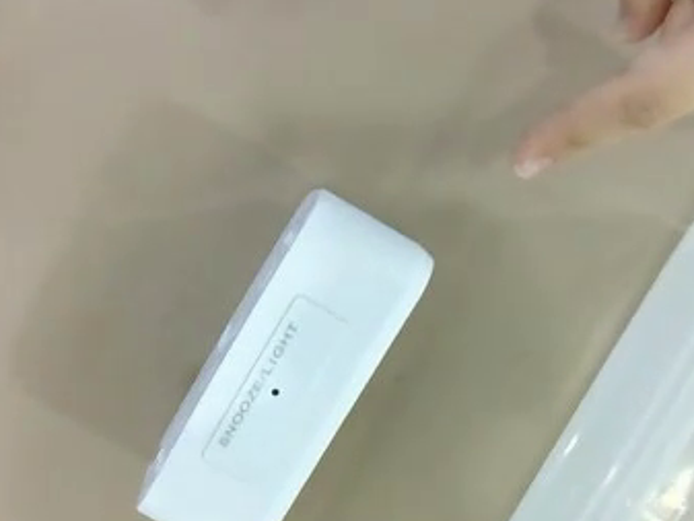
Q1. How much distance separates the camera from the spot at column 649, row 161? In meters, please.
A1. about 0.342m

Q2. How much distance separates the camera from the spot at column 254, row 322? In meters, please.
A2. about 0.246m

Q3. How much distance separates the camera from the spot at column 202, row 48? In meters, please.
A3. about 0.302m

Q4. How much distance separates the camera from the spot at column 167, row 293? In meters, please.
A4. about 0.310m

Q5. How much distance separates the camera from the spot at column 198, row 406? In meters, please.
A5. about 0.246m

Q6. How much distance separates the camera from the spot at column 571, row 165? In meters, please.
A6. about 0.335m

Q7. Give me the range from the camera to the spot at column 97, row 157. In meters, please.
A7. about 0.299m

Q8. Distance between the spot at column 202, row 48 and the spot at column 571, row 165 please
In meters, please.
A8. about 0.171m

